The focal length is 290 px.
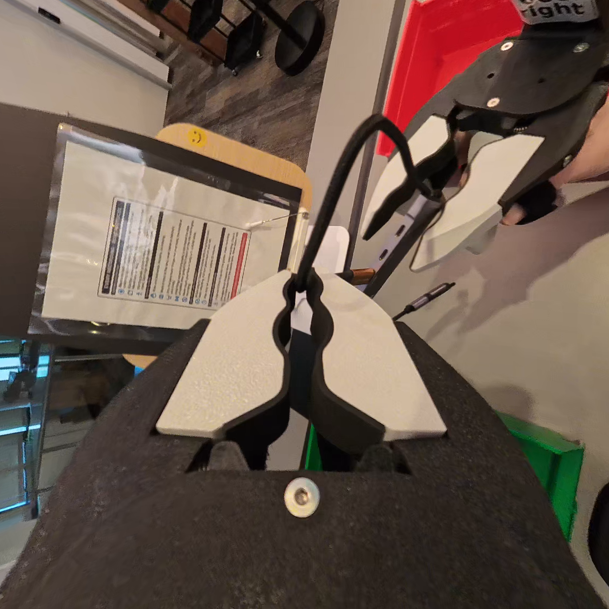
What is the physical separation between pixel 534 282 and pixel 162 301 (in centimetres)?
48.3

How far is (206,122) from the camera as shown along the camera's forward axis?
268.5 cm

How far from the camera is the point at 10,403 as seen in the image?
4.598 m

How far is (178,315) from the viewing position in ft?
1.374

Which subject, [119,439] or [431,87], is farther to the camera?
[431,87]

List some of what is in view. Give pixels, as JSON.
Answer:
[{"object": "black braided cable", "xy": [335, 176]}]

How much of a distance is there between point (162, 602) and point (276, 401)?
3.6 centimetres

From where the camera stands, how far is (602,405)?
1.038 ft

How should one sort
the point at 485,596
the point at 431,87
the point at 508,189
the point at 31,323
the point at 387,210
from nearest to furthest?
the point at 485,596 < the point at 508,189 < the point at 387,210 < the point at 31,323 < the point at 431,87

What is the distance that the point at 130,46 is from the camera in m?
3.065

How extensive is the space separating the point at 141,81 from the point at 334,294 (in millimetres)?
4480

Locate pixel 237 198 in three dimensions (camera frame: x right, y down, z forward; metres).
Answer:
(-0.099, -0.156, 0.422)

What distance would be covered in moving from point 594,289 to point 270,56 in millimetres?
2506

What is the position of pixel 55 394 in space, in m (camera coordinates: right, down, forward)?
(-3.557, 1.262, 4.269)

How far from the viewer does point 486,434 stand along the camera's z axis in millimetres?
64

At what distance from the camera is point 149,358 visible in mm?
414

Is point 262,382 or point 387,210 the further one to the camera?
point 387,210

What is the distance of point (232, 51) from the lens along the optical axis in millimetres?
2166
